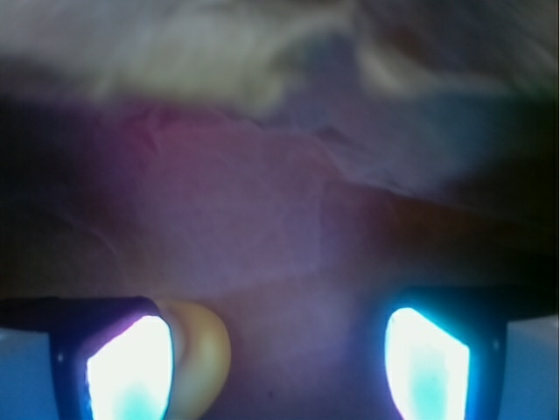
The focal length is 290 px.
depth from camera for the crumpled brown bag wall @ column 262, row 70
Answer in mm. About 105 millimetres
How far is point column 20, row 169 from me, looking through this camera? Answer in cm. About 10.3 centimetres
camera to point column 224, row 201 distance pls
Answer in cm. About 9.9 centimetres
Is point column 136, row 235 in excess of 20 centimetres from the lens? No
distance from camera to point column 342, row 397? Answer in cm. About 9.2 centimetres
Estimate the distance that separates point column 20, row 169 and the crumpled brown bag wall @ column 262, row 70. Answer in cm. About 9.9 centimetres
